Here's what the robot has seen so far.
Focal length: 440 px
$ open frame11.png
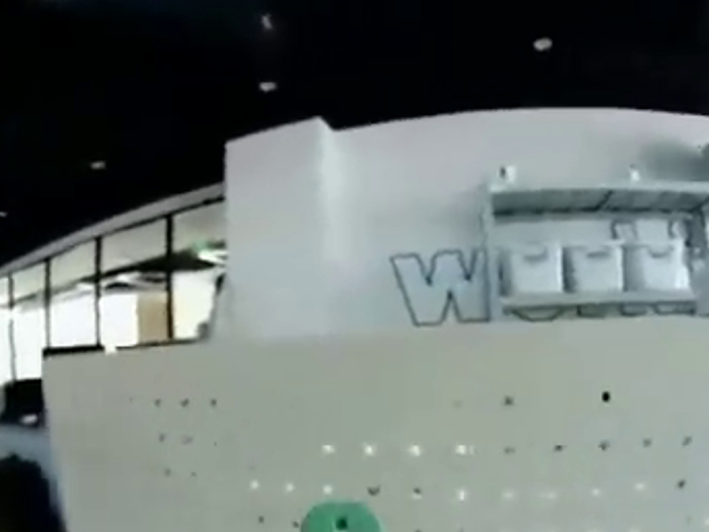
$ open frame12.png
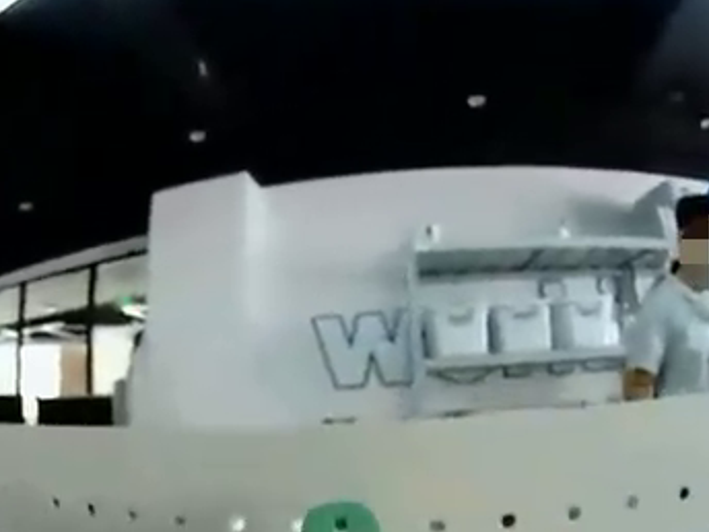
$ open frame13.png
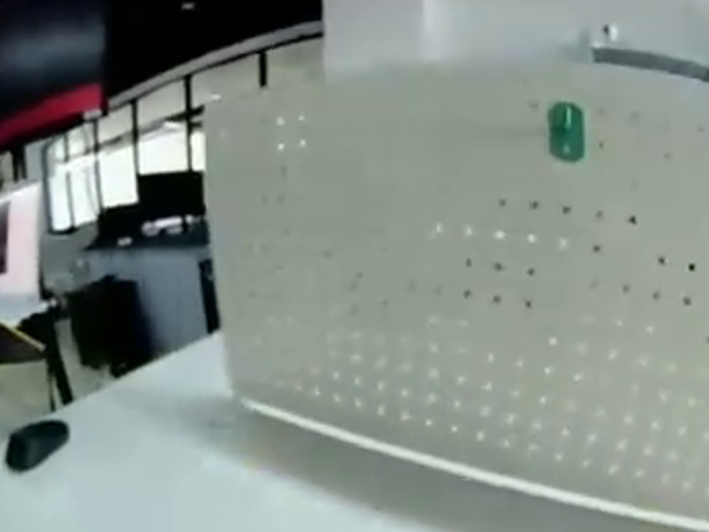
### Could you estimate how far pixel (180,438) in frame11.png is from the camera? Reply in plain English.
That's 10.5 inches.

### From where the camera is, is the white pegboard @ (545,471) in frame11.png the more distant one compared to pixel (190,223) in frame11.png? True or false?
False

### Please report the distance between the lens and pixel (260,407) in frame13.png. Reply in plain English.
Depth: 20.0 inches.

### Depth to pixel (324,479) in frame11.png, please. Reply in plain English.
About 9.1 inches.

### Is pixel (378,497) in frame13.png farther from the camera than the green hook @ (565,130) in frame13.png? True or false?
True

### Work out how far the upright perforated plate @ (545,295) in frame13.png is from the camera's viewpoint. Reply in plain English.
Somewhere near 12.5 inches.

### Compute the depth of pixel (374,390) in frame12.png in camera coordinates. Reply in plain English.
The camera is 99.5 inches from pixel (374,390) in frame12.png.

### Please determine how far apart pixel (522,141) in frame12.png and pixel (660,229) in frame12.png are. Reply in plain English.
Close to 40.5 inches.

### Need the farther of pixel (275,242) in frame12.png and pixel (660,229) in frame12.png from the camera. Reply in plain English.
Pixel (275,242) in frame12.png.

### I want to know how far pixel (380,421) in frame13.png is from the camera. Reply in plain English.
16.5 inches.

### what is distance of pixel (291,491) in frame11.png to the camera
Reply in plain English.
I'd estimate 9.3 inches.

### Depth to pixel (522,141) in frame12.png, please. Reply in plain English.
Roughly 103.7 inches from the viewpoint.

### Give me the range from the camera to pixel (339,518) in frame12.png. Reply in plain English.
I'd estimate 4.5 inches.

